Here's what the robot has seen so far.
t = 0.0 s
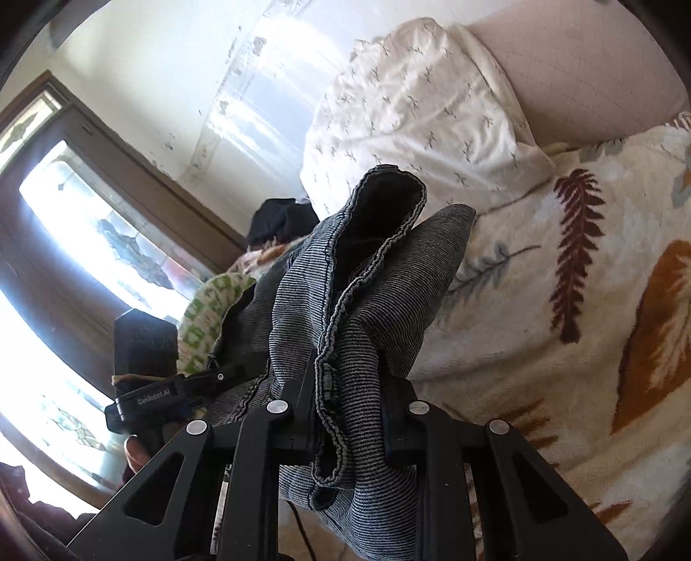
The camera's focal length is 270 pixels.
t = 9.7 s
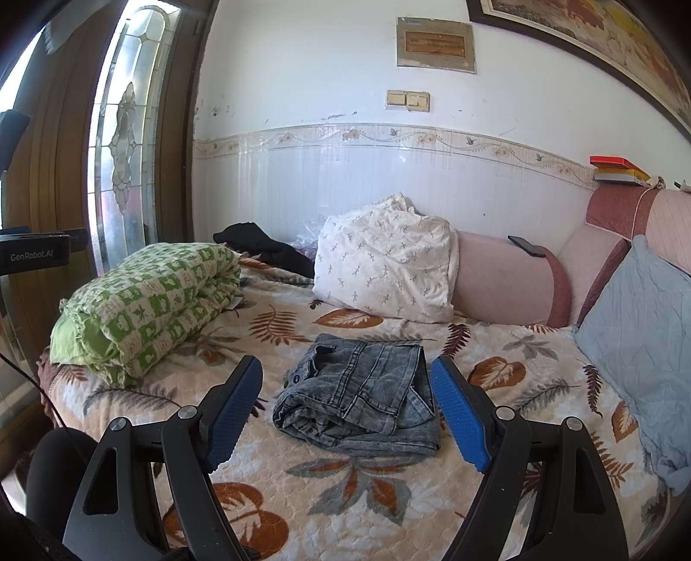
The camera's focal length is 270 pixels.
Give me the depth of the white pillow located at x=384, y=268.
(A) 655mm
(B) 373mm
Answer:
A
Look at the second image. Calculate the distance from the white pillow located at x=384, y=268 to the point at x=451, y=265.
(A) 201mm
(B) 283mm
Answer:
A
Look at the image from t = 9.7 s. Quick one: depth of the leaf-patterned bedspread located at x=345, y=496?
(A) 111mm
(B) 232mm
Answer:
B
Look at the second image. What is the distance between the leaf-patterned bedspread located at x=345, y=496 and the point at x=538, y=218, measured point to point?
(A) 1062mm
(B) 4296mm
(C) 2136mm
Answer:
A
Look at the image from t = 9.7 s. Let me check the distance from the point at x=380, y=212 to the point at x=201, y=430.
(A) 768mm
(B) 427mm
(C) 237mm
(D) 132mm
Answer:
A
